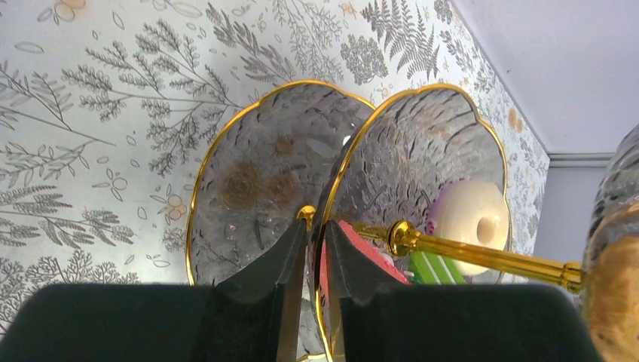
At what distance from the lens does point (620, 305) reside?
9.7cm

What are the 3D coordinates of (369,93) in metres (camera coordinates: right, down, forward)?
(0.054, -0.101, 0.359)

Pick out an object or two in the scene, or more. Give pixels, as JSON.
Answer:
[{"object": "glass stand", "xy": [422, 151]}]

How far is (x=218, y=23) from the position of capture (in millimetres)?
248

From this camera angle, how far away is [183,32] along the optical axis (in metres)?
0.232

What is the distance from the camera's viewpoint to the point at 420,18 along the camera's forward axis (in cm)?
41.6

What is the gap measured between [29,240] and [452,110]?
0.867 ft

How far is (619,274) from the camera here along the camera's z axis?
9.7 cm

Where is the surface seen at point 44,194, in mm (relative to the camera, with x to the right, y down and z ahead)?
(-161, 6, 186)

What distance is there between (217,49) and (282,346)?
9.39 inches

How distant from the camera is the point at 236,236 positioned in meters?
0.266

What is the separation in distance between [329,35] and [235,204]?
19.0 centimetres

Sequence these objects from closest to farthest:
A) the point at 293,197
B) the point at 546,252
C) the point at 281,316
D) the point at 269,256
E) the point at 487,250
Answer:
the point at 281,316 < the point at 269,256 < the point at 487,250 < the point at 293,197 < the point at 546,252

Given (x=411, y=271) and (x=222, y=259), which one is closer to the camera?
(x=411, y=271)

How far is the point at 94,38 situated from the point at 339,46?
211mm

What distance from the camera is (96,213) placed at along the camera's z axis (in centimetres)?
20.3

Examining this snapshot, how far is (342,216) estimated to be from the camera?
17.6cm

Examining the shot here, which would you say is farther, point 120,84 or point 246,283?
point 120,84
